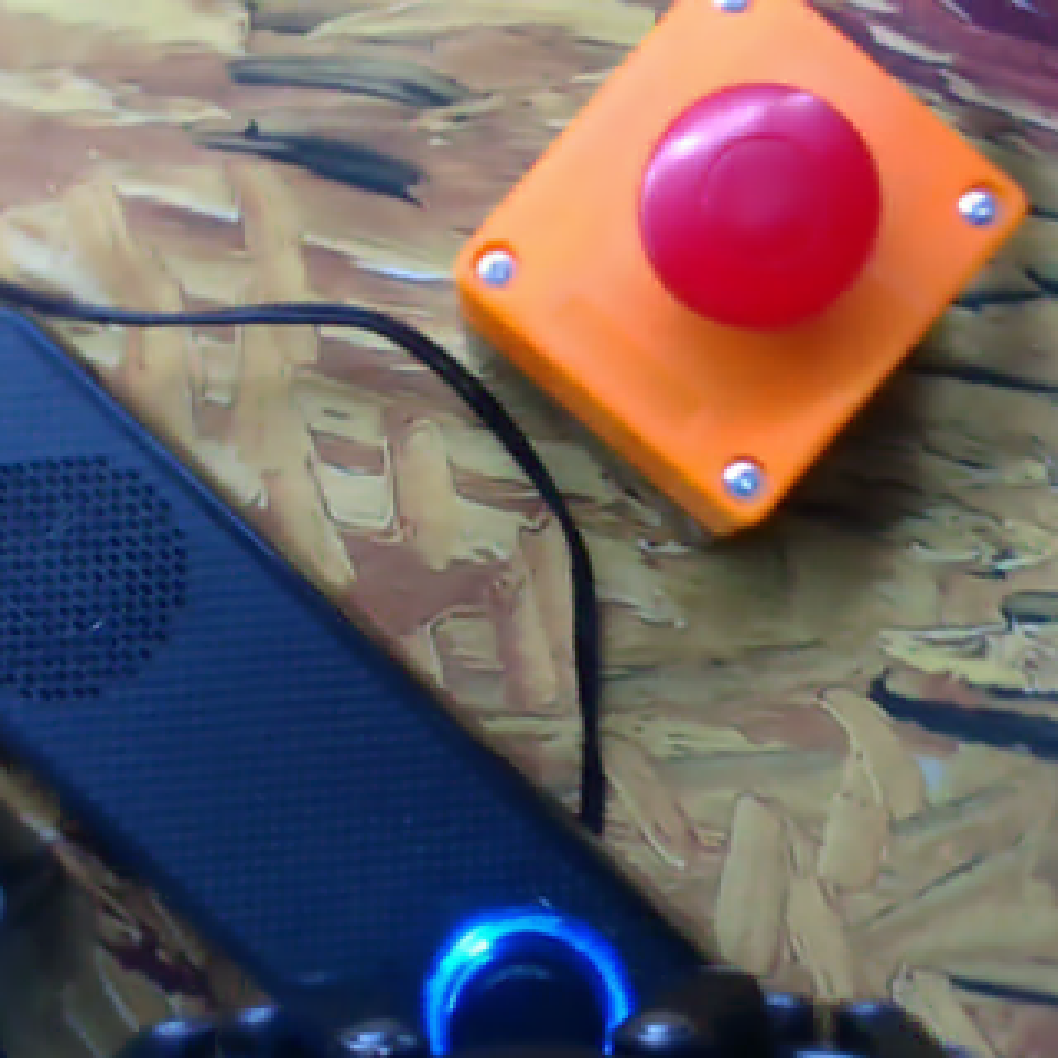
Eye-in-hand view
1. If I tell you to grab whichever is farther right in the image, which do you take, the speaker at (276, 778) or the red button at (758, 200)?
the red button
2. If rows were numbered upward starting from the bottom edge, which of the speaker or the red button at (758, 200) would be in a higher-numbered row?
the red button
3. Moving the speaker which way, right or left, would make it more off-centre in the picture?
left
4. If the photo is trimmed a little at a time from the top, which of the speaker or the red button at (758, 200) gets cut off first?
the red button
